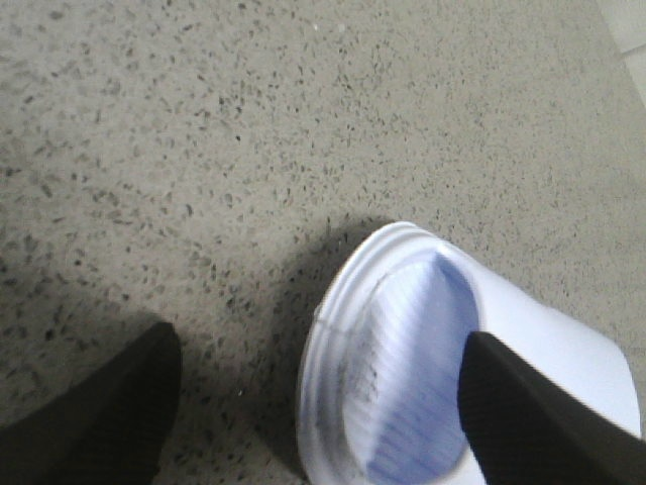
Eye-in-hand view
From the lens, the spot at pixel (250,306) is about 5.8 in away.
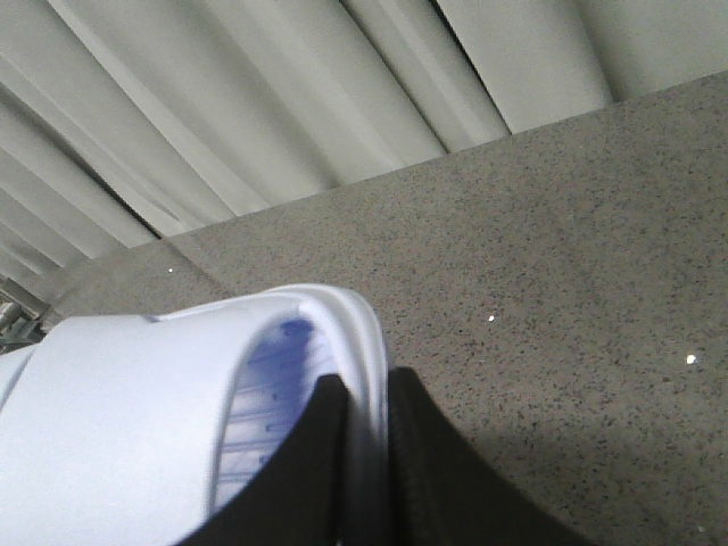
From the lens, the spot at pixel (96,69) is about 27.9 in away.
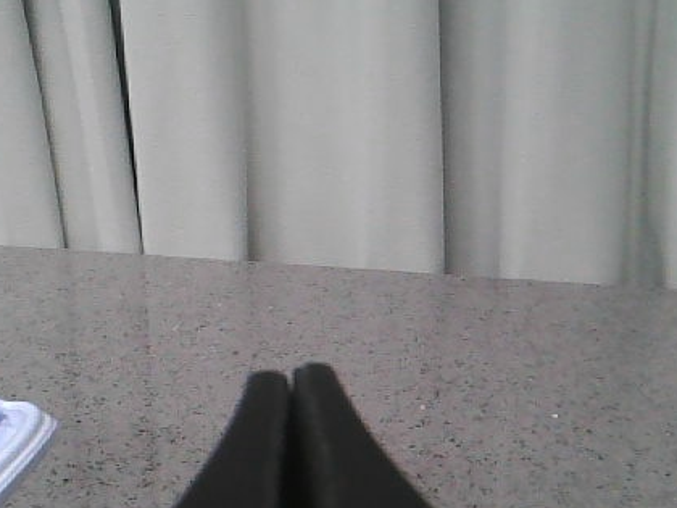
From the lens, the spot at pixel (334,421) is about 3.8 in away.
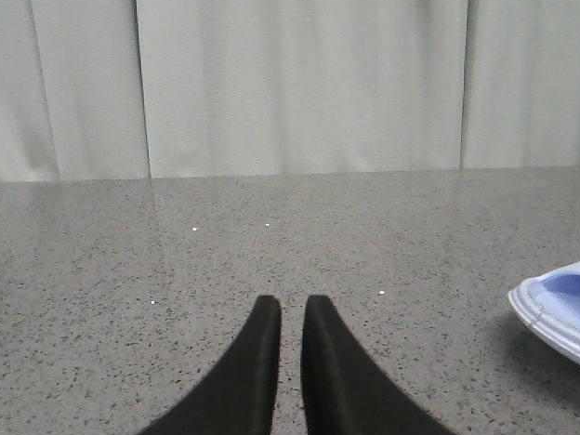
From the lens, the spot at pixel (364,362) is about 3.3 in away.
